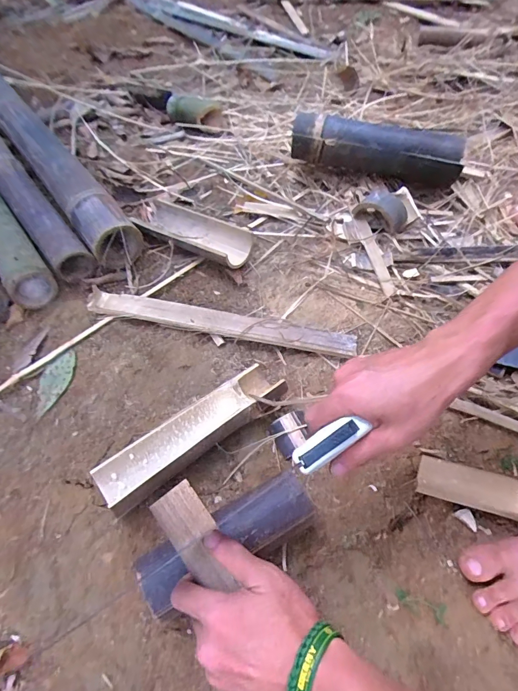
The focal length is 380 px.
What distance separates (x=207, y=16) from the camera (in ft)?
4.862

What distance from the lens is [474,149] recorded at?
804 mm

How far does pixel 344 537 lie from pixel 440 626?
4.58 inches

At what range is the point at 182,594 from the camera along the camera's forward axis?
309 millimetres

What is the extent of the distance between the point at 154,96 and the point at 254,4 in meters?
0.834

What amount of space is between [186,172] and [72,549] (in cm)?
76.6

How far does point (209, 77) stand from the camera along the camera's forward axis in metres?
1.191

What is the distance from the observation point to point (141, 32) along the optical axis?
4.705 ft

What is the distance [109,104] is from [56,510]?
44.20 inches

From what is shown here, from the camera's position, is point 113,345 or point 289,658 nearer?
point 289,658

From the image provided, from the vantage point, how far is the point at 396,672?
1.163 ft

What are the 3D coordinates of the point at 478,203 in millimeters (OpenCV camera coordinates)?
(423, -274, 729)

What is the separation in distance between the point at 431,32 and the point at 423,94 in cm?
41.1

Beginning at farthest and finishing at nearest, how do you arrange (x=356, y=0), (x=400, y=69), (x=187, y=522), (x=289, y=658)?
(x=356, y=0), (x=400, y=69), (x=187, y=522), (x=289, y=658)

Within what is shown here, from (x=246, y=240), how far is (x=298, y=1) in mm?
1418

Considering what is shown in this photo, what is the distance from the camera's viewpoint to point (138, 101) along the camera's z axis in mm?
1062

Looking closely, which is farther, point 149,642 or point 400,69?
point 400,69

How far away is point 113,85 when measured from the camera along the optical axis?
1.165 metres

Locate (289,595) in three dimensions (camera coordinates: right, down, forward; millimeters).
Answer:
(23, 194, 292)

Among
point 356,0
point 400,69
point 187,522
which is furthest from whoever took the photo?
point 356,0

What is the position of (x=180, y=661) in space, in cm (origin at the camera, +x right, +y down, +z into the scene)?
(-7.5, 30.5, 36.5)

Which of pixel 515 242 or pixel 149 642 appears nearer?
pixel 149 642

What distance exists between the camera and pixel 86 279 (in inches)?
25.23
